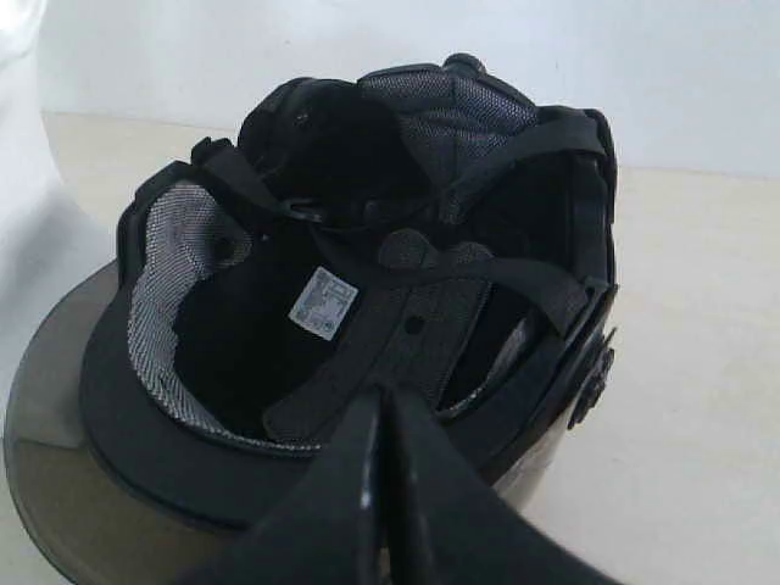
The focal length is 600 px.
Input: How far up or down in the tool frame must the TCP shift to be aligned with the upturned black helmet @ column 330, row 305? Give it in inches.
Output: Move 3 in down.
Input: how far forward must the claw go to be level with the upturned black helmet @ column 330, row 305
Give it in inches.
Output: The upturned black helmet @ column 330, row 305: 10 in.
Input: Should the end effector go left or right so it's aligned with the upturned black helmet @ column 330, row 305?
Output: For the upturned black helmet @ column 330, row 305, it's left.
